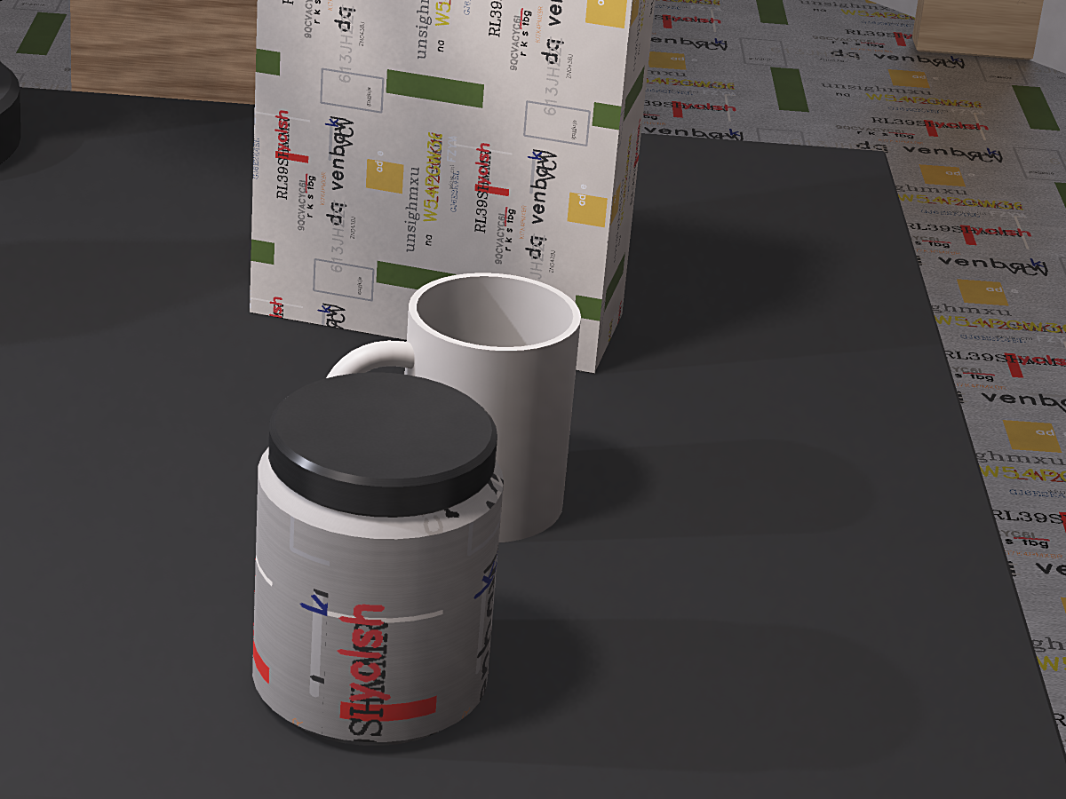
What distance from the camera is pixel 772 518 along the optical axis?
102.6cm

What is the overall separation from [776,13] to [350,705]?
301.1 cm

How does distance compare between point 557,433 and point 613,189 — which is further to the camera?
point 613,189

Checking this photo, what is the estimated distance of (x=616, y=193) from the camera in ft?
3.585

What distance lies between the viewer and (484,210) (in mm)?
1101

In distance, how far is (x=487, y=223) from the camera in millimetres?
1104

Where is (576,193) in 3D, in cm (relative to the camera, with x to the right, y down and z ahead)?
(1.9, -9.0, 108.7)

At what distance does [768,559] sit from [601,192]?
18.8 centimetres

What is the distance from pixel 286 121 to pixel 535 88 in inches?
4.56

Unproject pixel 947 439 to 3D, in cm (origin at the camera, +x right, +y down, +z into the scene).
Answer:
(18.3, 1.8, 109.7)

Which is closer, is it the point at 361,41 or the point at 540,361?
the point at 540,361

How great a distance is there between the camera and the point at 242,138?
1333mm

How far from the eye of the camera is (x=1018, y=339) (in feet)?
9.318

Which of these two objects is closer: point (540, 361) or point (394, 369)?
point (540, 361)

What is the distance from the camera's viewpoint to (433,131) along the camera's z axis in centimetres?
108.9

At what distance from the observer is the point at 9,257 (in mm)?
1185

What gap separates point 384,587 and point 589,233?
305 mm

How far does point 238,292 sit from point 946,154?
7.442 feet

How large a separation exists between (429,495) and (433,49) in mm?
309

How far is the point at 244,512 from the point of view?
999 millimetres

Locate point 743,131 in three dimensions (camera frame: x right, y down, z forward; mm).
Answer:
(282, -358, 3329)
